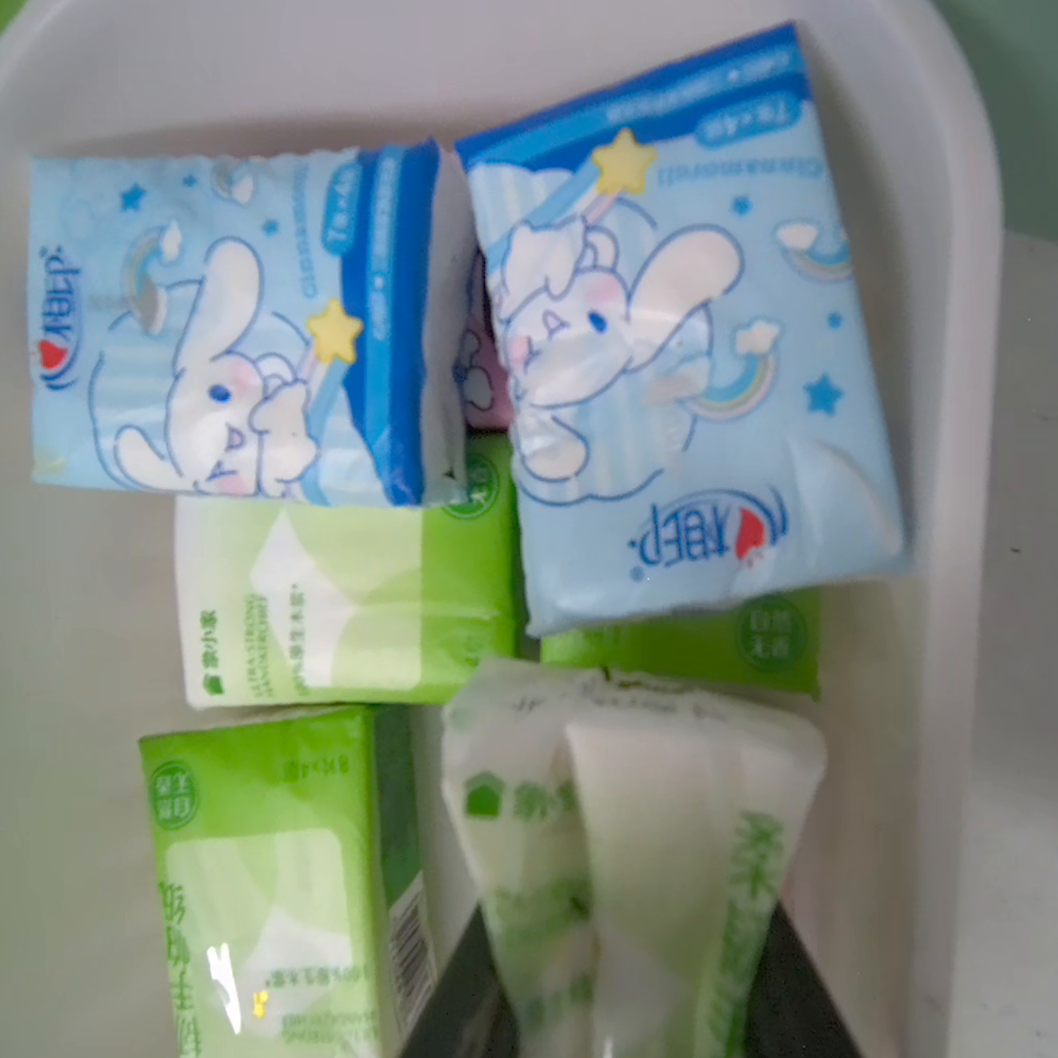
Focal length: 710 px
- In which direction, right or left, would the green pack seen at column 284, row 802 travel across the frame if it were brought toward the middle?
= right
- If the green pack seen at column 284, row 802 is to end up where the light blue tissue pack seen at column 703, row 449 is now, must it go right or left in the camera view?
= right
- Does the light blue tissue pack seen at column 703, row 449 fall inside the left half of the frame?
= no
